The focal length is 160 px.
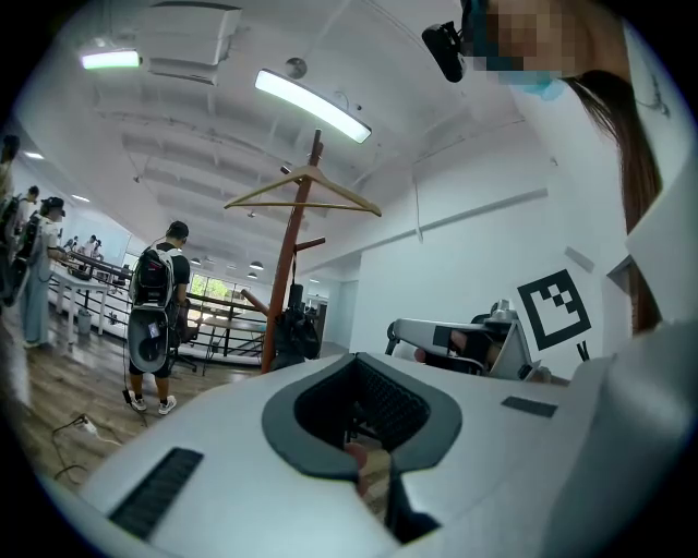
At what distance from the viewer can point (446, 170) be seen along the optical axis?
5.001 ft

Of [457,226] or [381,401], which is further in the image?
[457,226]

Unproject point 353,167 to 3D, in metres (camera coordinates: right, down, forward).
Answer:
(0.051, -1.819, 2.454)

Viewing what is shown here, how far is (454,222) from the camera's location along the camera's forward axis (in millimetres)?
1421

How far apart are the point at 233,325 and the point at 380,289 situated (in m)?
2.16

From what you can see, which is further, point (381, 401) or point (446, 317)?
point (446, 317)

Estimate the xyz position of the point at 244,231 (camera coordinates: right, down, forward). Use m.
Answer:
(-3.077, -1.295, 4.218)

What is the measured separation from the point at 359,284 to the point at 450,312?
1345 millimetres

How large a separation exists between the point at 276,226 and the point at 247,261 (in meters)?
1.68

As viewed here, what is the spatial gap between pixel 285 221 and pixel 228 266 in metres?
2.44

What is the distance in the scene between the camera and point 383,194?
7.684 ft

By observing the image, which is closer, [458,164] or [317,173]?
[317,173]

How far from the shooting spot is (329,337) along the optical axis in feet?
12.84

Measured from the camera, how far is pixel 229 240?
4.29 m

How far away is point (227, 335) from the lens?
2086 mm

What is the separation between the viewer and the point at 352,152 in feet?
7.09

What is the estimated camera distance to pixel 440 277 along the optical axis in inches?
56.50
